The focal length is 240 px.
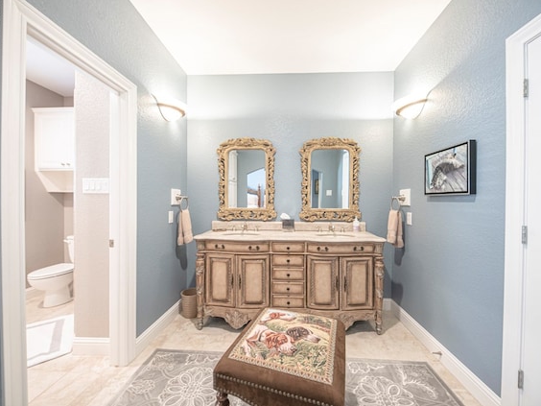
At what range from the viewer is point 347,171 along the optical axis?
2690mm

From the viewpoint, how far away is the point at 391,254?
2.69m

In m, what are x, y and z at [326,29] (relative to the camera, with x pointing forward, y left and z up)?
(2.06, -0.49, 1.52)

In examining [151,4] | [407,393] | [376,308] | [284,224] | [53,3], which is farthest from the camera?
[284,224]

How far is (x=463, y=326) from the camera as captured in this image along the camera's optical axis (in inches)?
63.3

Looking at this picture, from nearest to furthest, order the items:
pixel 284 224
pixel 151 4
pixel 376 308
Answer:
pixel 151 4, pixel 376 308, pixel 284 224

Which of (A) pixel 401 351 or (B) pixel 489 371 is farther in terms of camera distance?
(A) pixel 401 351

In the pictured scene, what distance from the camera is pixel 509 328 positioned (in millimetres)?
1267

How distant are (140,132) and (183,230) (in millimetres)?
1011

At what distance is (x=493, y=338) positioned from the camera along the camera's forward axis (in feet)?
4.52

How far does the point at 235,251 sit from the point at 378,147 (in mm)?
1960

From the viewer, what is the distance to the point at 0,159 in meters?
0.97

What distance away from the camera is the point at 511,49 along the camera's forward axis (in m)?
1.25

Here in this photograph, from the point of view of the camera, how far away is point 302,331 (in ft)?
4.26

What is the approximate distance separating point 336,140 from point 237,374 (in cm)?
236

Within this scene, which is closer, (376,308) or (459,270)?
(459,270)

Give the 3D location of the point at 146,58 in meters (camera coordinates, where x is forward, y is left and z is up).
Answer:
(2.02, 1.06, 1.24)

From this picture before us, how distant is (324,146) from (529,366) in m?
2.20

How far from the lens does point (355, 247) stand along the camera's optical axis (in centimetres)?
215

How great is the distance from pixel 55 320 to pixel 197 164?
7.03 feet

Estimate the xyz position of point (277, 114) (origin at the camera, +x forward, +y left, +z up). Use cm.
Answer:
(273, -9, 102)

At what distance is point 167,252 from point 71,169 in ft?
6.26

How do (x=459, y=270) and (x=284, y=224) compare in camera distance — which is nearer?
(x=459, y=270)
